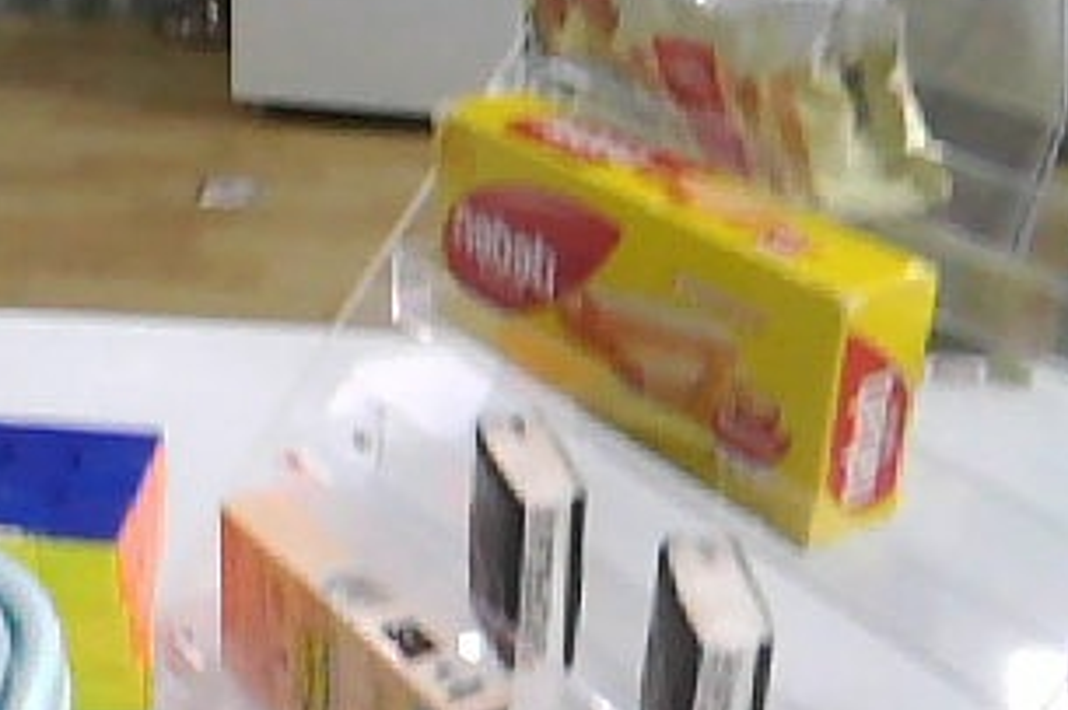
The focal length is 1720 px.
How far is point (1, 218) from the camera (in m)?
3.14
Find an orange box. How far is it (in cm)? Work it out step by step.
Position in the image: (747, 334)
Opposite edges: (620, 424), (727, 177)
Apparent size = sqrt((727 - 620)^2 + (424 - 177)^2) = 269 px
Actual size ≈ 8.7 cm
Depth = focal length * actual size / apparent size = 1720 * 8.7 / 269 = 55.6 cm
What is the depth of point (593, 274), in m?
0.56
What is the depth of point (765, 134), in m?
0.54
